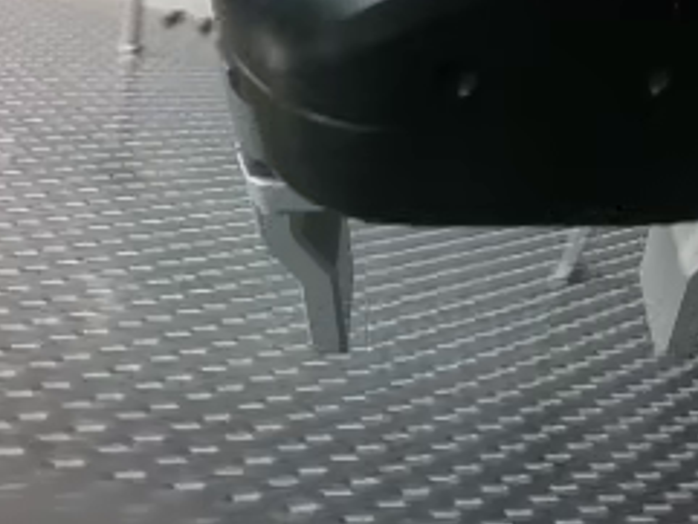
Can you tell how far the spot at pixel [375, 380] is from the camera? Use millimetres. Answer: 382
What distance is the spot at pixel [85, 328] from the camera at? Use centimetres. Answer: 37.5
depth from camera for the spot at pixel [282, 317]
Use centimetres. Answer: 41.5
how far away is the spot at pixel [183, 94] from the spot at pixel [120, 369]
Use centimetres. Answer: 35.7
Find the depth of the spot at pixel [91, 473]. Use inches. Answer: 11.8
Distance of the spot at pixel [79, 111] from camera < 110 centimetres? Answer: Yes.
